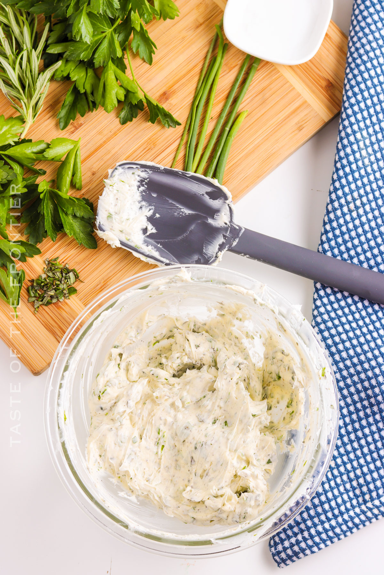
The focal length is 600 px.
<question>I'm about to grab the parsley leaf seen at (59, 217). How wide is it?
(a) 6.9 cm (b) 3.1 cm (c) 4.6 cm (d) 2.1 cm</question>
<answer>(c)</answer>
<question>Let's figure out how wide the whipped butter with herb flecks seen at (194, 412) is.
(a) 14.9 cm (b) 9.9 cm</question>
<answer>(a)</answer>
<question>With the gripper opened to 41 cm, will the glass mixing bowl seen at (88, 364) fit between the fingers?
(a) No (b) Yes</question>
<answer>(b)</answer>
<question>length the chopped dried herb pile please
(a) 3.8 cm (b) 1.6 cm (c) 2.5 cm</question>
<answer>(a)</answer>
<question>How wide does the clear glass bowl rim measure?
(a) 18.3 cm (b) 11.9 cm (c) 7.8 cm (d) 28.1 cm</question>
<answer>(a)</answer>
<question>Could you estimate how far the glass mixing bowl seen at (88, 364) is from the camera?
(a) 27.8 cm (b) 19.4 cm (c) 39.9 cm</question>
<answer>(c)</answer>
